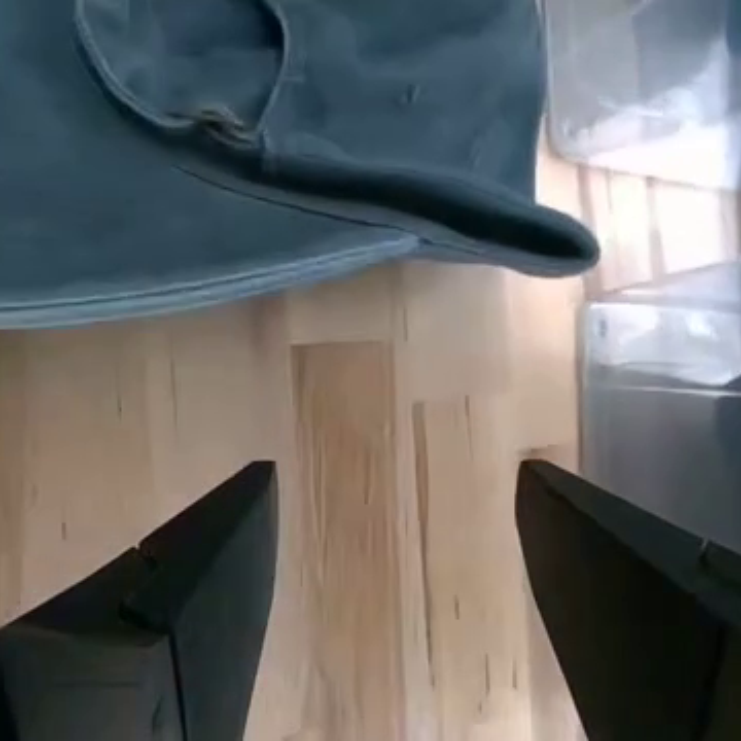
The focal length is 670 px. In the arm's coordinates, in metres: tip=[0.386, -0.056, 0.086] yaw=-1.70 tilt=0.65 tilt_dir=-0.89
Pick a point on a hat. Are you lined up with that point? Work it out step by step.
Hat: pixel (151, 145)
Where the gripper would land, going straight down: (231, 463)
Error right in the picture ~ -0.030 m
Error up in the picture ~ 0.079 m
Picture right, in the arm's axes = (cos(yaw), sin(yaw)) = (cos(-1.70), sin(-1.70)) = (-0.129, -0.992)
Picture up, in the arm's axes = (-sin(yaw), cos(yaw)) = (0.992, -0.129)
Move = error right * picture right + error up * picture up = -0.030 * (-0.129, -0.992) + 0.079 * (0.992, -0.129) = (0.082, 0.020) m
New position = tip + move = (0.386, -0.056) + (0.082, 0.020) = (0.468, -0.036) m
Distance to move = sqrt(0.082**2 + 0.020**2) = 0.084 m
Lined up (within 0.02 m)? 0.084 >= 0.02, so no
